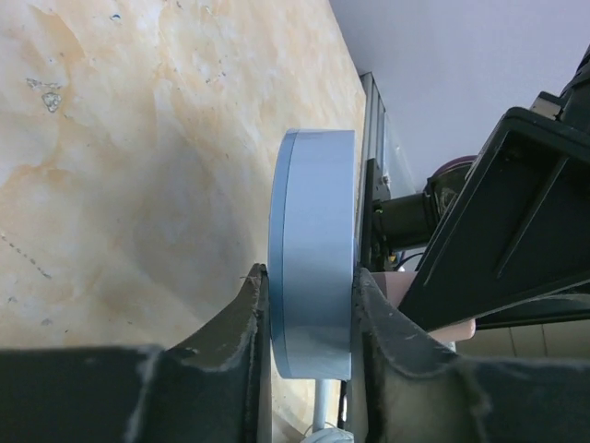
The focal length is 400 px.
Give me the depth of the spot at 525,226. Report lengths in centimetres. Number only.
Answer: 13.5
Let me know whether the spot at 285,367 is farther from the camera than 28 centimetres. (yes/no)
Answer: no
What's the range from the camera to the spot at 260,77, in centimetres? Number only.
Answer: 29.0
